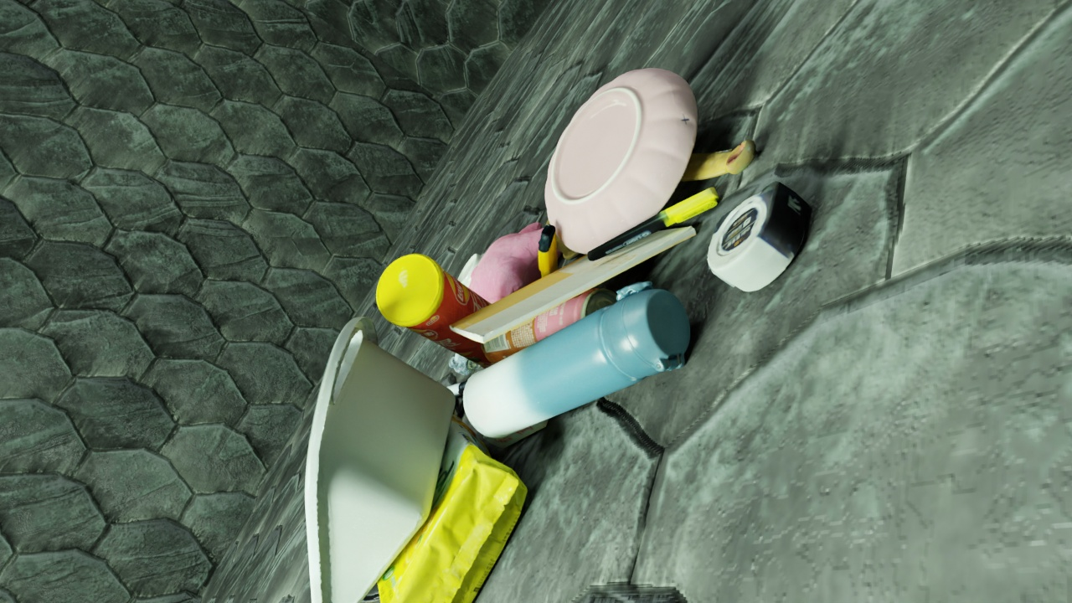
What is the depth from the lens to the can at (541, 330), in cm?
70.6
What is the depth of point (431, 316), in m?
0.776
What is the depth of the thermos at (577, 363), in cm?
61.9
